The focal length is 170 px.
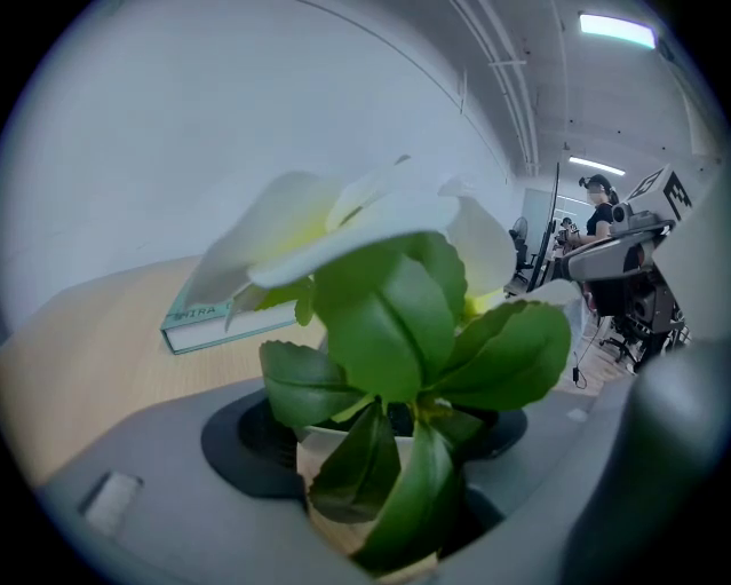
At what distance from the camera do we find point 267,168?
0.530 meters

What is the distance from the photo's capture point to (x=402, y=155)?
0.879 m

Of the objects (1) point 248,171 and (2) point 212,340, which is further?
(1) point 248,171

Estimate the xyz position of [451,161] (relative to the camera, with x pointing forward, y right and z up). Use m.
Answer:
(1.191, 0.745, 1.135)

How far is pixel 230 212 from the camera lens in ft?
1.689

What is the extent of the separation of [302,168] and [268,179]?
0.497 ft

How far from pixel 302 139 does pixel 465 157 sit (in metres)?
1.606

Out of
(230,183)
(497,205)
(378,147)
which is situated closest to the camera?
(230,183)

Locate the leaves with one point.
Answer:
[398, 342]

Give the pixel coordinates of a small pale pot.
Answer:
(309, 455)

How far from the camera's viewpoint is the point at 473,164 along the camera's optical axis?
56.09 inches

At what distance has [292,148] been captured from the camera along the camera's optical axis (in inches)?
21.63

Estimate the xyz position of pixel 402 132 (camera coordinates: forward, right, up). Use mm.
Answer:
(813, 223, 981)

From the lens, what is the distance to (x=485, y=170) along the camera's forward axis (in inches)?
65.33

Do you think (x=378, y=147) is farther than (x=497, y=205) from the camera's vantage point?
No

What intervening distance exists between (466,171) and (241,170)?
1.900 meters

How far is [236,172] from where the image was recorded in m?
0.467

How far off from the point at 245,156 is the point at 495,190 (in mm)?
3133

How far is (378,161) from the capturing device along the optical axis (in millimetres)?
814
